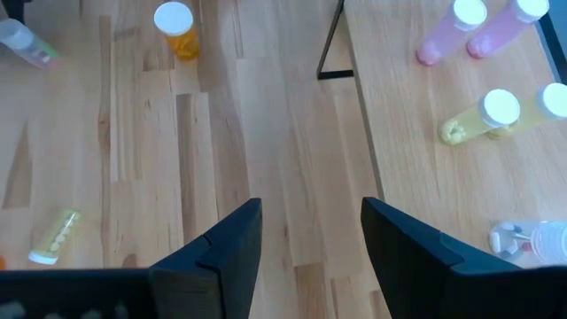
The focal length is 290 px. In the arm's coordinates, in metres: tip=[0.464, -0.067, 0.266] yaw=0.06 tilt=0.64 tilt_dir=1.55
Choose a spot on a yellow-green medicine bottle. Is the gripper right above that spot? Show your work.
Yellow-green medicine bottle: at (494, 112)
Going straight down, the gripper lands at: (284, 232)
Offset right in the picture ≈ 0.136 m
Offset up in the picture ≈ 0.074 m
Picture right, in the arm's axes = (cos(yaw), sin(yaw)) = (cos(0.06), sin(0.06)) = (0.998, 0.060)
Picture up, in the arm's axes = (-sin(yaw), cos(yaw)) = (-0.060, 0.998)
Move = offset right · picture right + offset up · picture up = 0.136 · (0.998, 0.060) + 0.074 · (-0.060, 0.998) = (0.131, 0.082) m
Goal = tip + move = (0.464, -0.067) + (0.131, 0.082) = (0.595, 0.015) m
Distance to move = √(0.131² + 0.082²) = 0.155 m
Lined up (within 0.02 m)? 0.155 ≥ 0.02, so no
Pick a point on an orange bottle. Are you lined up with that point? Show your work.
Orange bottle: at (174, 21)
Going straight down, the gripper lands at: (284, 232)
Offset right in the picture ≈ -0.143 m
Offset up in the picture ≈ 0.248 m
Picture right, in the arm's axes = (cos(yaw), sin(yaw)) = (cos(0.06), sin(0.06)) = (0.998, 0.060)
Picture up, in the arm's axes = (-sin(yaw), cos(yaw)) = (-0.060, 0.998)
Move = offset right · picture right + offset up · picture up = -0.143 · (0.998, 0.060) + 0.248 · (-0.060, 0.998) = (-0.158, 0.239) m
Goal = tip + move = (0.464, -0.067) + (-0.158, 0.239) = (0.306, 0.172) m
Distance to move = √((-0.158)² + 0.239²) = 0.287 m
Lined up (within 0.02 m)? 0.287 ≥ 0.02, so no
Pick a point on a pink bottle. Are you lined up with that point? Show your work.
Pink bottle: at (465, 16)
Going straight down, the gripper lands at: (284, 232)
Offset right in the picture ≈ 0.125 m
Offset up in the picture ≈ 0.151 m
Picture right, in the arm's axes = (cos(yaw), sin(yaw)) = (cos(0.06), sin(0.06)) = (0.998, 0.060)
Picture up, in the arm's axes = (-sin(yaw), cos(yaw)) = (-0.060, 0.998)
Move = offset right · picture right + offset up · picture up = 0.125 · (0.998, 0.060) + 0.151 · (-0.060, 0.998) = (0.116, 0.158) m
Goal = tip + move = (0.464, -0.067) + (0.116, 0.158) = (0.580, 0.091) m
Distance to move = √(0.116² + 0.158²) = 0.196 m
Lined up (within 0.02 m)? 0.196 ≥ 0.02, so no
